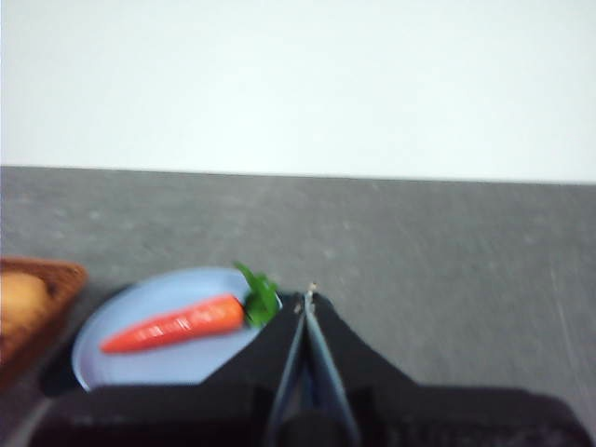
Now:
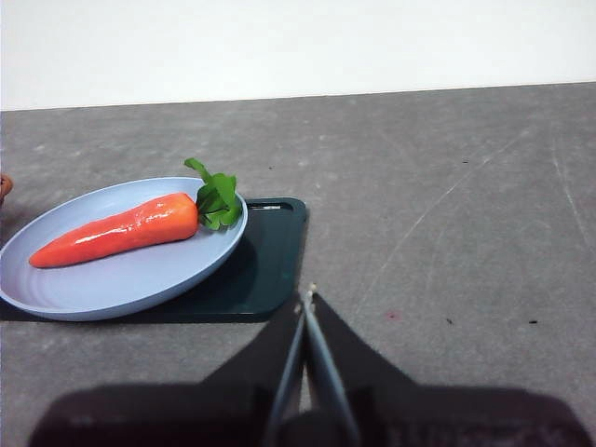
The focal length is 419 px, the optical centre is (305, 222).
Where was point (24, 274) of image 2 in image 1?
[96, 356]
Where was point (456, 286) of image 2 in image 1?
hidden
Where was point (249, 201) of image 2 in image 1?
[283, 294]
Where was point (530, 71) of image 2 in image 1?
[537, 171]
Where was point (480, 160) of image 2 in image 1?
[487, 267]
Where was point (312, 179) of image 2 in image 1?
[338, 273]
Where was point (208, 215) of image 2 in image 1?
[250, 314]
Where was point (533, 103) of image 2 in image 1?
[538, 205]
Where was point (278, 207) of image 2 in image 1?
hidden
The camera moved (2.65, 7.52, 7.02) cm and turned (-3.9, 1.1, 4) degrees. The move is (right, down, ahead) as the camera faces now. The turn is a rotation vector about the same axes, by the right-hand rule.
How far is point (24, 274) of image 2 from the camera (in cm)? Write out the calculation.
In image 1: (96, 356)
Lens distortion: small
Without the rotation = (96, 356) rotated by (3.9, -1.1, -4) degrees = (99, 341)
Parallax in x = 99 − 24 = 75 px
Pixels from centre = 99 − 305 = -206 px
Depth = (focal length × move right − pixels from centre × move ahead) ÷ parallax = (419 × 2.65 − (-206) × 7.02) ÷ 75 = (1110.35 − (-1446.12)) ÷ 75 = 2556.47 ÷ 75 = 34.1 cm
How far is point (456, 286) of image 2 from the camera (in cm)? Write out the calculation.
In image 1: hidden, so can't triangulate
Depth ≈ 31.1 cm
